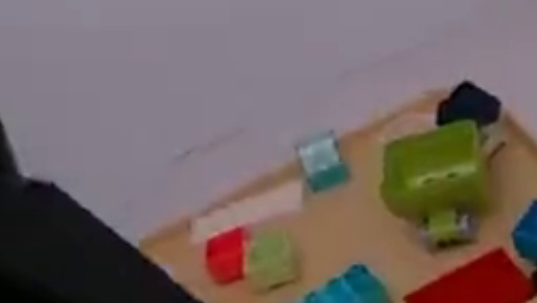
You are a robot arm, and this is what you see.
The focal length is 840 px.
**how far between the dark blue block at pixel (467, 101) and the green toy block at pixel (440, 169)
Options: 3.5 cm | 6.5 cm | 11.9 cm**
6.5 cm

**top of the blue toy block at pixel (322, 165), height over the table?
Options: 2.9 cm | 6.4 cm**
2.9 cm

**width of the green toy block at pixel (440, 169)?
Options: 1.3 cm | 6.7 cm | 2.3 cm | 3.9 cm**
6.7 cm

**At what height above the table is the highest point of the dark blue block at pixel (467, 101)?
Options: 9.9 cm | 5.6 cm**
5.6 cm

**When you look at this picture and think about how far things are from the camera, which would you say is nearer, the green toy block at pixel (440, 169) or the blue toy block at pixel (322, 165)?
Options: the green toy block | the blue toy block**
the green toy block

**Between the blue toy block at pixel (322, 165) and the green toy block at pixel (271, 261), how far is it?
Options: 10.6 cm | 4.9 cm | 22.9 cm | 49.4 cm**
10.6 cm

